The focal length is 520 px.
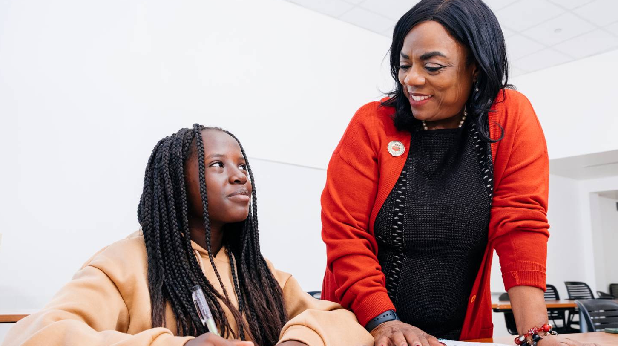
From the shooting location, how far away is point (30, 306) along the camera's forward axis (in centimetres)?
303

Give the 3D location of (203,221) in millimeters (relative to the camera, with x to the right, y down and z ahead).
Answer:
(-226, 104, 1115)

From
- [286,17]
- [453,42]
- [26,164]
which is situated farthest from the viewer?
[286,17]

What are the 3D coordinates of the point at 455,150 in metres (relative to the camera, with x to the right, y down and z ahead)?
(0.33, -0.05, 1.14)

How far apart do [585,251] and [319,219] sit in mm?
4579

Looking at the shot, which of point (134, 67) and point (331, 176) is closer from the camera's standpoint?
point (331, 176)

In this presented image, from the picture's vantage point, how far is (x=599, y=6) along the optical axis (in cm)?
460

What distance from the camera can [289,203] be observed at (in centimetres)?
424

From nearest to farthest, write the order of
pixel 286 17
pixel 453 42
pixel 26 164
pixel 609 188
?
pixel 453 42 < pixel 26 164 < pixel 286 17 < pixel 609 188

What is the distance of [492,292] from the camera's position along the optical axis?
5.64m

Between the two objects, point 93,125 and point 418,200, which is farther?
point 93,125

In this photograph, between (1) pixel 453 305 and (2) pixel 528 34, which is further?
(2) pixel 528 34

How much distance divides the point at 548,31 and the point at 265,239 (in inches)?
137

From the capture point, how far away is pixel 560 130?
5867mm

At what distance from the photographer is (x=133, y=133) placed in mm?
3597

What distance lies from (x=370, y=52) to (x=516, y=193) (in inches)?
169

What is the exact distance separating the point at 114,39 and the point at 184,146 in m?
2.77

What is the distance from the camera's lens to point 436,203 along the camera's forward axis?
1087mm

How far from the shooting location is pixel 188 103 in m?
3.89

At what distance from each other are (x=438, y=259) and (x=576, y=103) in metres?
5.44

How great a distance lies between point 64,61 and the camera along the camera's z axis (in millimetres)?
3388

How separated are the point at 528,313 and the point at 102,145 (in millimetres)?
3070

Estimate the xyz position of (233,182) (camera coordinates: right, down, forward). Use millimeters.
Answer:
(-169, 21, 1155)
